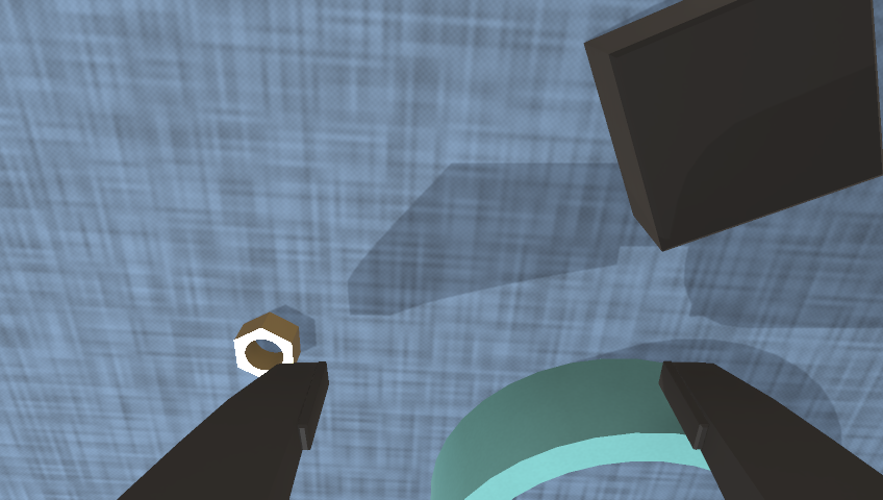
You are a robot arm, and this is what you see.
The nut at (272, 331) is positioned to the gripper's left.
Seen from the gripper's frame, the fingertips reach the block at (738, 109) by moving 3.6 cm to the right, 5.3 cm up and 0.1 cm back.
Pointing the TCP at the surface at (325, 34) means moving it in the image up.
